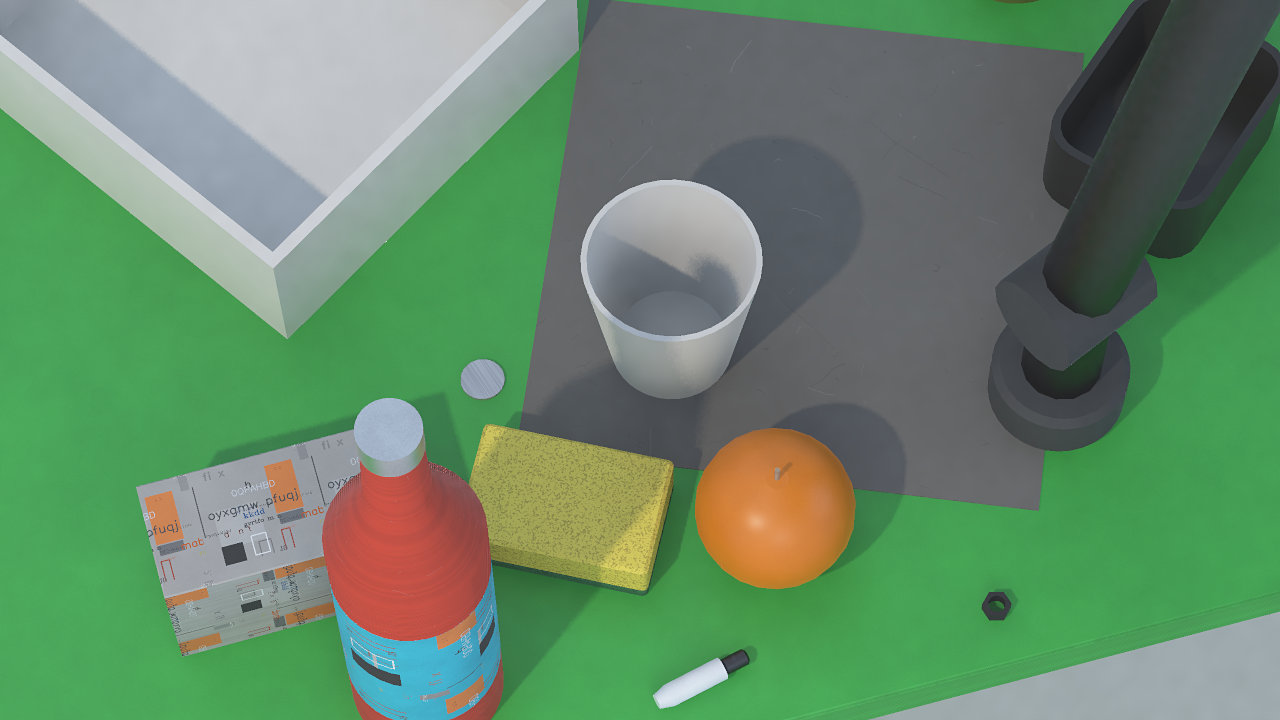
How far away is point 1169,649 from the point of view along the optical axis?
2925 mm

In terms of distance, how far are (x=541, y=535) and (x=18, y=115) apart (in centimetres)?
38.0

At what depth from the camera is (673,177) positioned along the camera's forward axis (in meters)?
2.08

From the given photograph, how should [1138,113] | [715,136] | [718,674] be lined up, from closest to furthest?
[1138,113] < [718,674] < [715,136]

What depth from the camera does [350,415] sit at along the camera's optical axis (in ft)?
6.64

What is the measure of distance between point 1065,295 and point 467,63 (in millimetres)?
347

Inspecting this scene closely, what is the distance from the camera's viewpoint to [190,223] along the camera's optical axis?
6.604 ft

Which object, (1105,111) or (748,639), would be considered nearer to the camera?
(748,639)

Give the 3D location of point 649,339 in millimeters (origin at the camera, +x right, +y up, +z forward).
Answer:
(5, 10, 1934)

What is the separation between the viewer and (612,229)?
198.0cm

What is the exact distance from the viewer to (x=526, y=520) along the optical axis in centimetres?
196.4

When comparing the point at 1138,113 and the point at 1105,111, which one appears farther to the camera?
the point at 1105,111

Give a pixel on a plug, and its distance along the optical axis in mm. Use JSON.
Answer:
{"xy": [700, 679], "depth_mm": 1946}

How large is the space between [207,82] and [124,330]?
0.497 feet

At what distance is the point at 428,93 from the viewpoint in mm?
2102

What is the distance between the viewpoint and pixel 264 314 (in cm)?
203.9

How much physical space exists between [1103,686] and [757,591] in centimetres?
98.4

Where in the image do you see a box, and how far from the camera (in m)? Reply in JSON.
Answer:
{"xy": [247, 541], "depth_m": 1.908}

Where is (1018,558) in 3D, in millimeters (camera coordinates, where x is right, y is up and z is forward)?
(192, -101, 1986)
